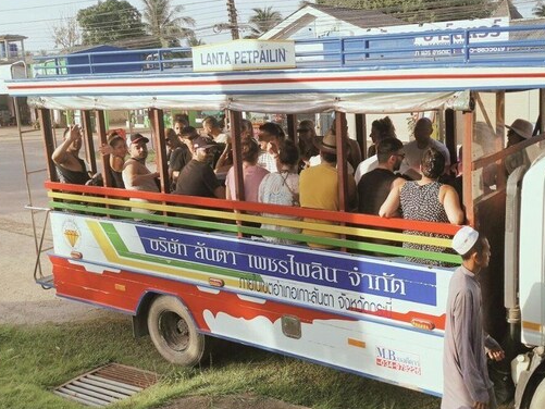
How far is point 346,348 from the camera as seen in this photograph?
4.95 metres

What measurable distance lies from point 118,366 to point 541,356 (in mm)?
3941

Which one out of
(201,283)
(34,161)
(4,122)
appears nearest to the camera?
(201,283)

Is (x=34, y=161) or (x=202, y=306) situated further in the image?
(x=34, y=161)

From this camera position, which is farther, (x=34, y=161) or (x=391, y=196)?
(x=34, y=161)

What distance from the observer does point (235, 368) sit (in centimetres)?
606

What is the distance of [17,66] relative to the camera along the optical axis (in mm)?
7061

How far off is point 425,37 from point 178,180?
8.33 feet

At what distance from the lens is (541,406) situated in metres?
4.10

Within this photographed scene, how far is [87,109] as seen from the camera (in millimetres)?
6482

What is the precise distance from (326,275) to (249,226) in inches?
34.5

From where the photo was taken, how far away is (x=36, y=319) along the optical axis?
774cm

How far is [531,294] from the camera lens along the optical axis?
3956 mm

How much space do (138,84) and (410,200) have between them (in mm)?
2731

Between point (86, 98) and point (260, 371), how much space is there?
118 inches

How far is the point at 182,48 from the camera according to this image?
21.0ft

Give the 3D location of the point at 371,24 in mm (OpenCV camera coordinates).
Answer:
(3552, -6463, 23652)

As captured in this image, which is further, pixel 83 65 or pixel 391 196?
pixel 83 65

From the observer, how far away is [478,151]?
468 centimetres

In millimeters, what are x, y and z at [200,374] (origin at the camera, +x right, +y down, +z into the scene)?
(-622, 1479, 5963)

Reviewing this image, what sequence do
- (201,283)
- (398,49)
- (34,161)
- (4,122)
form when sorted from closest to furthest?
1. (398,49)
2. (201,283)
3. (34,161)
4. (4,122)

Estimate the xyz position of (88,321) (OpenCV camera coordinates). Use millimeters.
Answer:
(-2017, 1280, 7553)

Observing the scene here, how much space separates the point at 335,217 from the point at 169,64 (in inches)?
118
